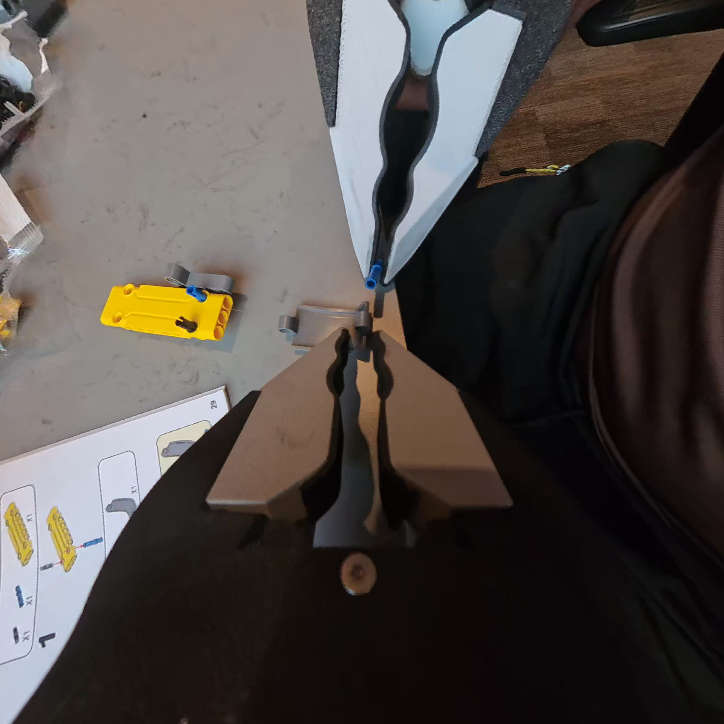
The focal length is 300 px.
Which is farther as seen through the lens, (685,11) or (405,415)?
(685,11)

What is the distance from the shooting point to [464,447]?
0.077 metres

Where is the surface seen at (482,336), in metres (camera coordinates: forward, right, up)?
(0.262, 0.104, 0.022)

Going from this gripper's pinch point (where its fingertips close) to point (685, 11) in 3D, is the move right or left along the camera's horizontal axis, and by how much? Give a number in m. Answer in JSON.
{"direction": "right", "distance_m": 0.201}

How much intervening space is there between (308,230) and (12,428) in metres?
0.189

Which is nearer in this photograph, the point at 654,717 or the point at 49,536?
the point at 654,717

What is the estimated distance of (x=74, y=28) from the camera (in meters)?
0.230

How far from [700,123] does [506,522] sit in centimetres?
46.3

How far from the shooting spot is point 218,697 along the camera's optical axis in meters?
0.038

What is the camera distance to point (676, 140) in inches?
12.51

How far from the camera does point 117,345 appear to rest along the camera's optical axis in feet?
0.545

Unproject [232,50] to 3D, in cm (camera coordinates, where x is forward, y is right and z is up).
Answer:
(21.1, -9.0, 21.6)

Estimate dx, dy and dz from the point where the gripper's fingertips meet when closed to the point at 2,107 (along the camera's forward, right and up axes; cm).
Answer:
(5.5, -24.5, 15.9)

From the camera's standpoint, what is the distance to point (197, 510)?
6.3cm

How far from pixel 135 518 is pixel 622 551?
27.4 cm

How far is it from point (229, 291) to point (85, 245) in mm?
110

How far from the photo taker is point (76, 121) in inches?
8.18

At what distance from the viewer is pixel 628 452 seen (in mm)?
205

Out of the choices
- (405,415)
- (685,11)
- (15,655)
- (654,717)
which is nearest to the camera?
(654,717)

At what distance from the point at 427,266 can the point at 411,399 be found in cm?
22.0

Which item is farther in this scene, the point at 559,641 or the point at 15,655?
the point at 15,655

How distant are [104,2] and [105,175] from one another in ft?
0.545

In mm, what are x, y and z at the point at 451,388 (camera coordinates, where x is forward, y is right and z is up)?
(96, 28, -8)

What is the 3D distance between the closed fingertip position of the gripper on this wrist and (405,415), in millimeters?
74

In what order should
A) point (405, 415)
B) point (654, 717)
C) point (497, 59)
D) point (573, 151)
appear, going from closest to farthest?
point (654, 717) < point (405, 415) < point (497, 59) < point (573, 151)

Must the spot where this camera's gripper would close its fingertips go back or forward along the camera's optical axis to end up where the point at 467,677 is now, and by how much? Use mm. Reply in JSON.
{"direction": "back", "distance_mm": 112}

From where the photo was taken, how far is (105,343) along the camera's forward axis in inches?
6.57
